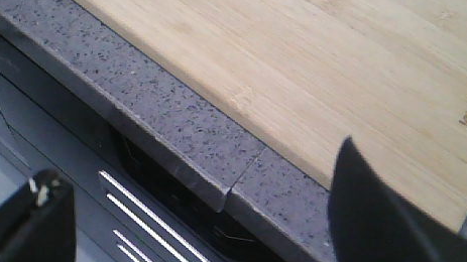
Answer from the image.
The fingertips would draw level with the wooden cutting board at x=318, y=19 after a forward move of 25 centimetres.
The lateral move that lines the hand up with the wooden cutting board is 9 centimetres right.
